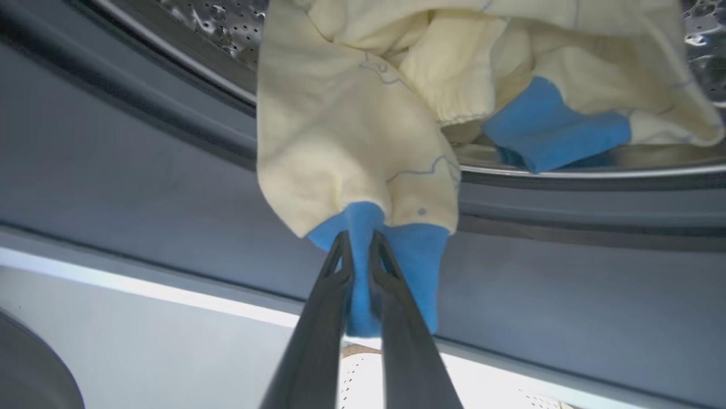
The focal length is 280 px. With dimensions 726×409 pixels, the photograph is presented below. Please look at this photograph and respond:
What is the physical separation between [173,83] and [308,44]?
0.08 metres

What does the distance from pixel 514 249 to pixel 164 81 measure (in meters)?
0.17

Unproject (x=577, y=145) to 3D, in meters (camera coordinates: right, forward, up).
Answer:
(0.106, 0.131, 0.025)

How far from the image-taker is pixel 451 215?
0.13m

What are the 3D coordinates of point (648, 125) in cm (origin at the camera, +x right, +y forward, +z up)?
(13.1, 11.8, 3.3)

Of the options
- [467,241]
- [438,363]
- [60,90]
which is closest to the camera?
[438,363]

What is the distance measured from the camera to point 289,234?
133 mm

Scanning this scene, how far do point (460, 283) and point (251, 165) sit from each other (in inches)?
4.50

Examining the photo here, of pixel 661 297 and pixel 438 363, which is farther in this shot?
pixel 661 297

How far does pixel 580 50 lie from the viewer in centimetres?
15.0

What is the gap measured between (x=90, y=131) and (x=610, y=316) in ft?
0.65

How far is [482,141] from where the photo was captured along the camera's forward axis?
0.17m

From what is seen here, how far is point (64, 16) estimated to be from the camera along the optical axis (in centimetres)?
8.8

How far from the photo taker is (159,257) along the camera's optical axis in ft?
0.34

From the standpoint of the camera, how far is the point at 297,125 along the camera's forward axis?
139mm

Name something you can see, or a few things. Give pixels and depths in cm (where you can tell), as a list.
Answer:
- grey gasket [142,170]: 10.5 cm
- cream-yellow clothes [340,141]
- steel drum [227,22]

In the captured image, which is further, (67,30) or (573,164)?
(573,164)

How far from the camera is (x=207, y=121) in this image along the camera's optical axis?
12.9 cm
